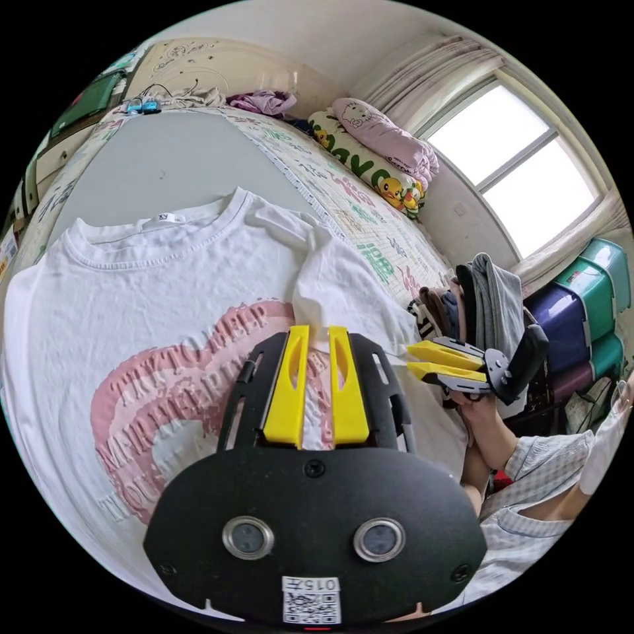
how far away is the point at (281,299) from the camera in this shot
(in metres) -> The point at (281,299) sits about 0.200 metres away.
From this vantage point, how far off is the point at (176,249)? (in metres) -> The depth is 0.153 metres.
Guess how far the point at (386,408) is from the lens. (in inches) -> The camera is 2.7 inches from the point at (386,408).
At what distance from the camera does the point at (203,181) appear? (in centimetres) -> Roughly 21.8 centimetres.
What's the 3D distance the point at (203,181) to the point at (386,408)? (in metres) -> Best guess: 0.381 metres.
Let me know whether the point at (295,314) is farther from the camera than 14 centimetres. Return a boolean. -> true
